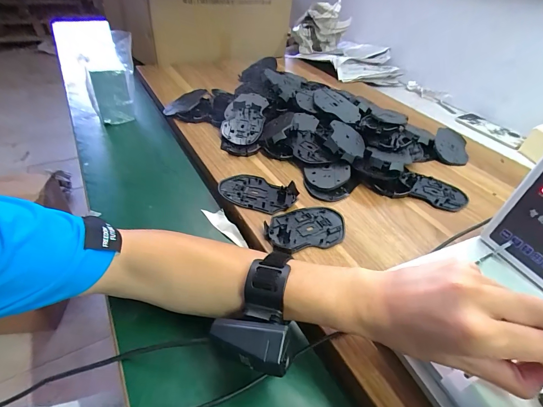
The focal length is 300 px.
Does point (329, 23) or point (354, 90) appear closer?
point (354, 90)

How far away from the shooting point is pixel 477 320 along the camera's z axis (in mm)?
173

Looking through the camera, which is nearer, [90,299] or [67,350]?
[67,350]

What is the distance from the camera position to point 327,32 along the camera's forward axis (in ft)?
3.476

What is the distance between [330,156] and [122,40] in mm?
426

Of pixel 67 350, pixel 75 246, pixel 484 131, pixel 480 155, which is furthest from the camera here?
pixel 67 350

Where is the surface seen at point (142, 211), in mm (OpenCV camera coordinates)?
(-193, 13, 451)

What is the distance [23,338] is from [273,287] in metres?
1.156

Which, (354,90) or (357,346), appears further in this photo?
(354,90)

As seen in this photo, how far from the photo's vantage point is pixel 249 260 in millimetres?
277

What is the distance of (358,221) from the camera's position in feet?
1.408

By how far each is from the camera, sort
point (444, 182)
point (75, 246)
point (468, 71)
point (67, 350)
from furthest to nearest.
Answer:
point (468, 71) > point (67, 350) > point (444, 182) > point (75, 246)

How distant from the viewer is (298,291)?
0.253 metres

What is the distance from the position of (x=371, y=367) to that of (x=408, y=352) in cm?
6.9

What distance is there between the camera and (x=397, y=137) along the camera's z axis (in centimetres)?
57.5

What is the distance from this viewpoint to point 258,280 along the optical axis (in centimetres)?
25.9

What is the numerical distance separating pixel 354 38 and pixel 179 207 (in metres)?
1.027

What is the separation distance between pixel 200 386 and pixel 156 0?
1.000 metres

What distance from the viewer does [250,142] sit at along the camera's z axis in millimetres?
541

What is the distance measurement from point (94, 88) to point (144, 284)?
468mm

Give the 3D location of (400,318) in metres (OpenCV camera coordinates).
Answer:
(0.094, 0.083, 0.218)

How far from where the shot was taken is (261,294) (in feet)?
0.846

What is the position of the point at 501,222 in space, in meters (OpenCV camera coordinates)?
(0.280, 0.023, 0.366)
